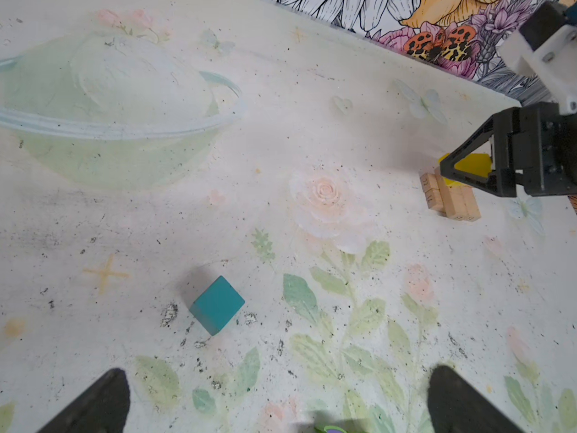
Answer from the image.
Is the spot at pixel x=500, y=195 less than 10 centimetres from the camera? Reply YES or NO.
NO

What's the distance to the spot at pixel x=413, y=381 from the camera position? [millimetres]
322 millimetres

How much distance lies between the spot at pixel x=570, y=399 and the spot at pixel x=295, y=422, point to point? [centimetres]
38.1 centimetres

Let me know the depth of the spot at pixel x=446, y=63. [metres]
0.681 metres

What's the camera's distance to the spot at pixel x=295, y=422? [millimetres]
262 millimetres

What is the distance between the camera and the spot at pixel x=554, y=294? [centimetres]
47.9 centimetres

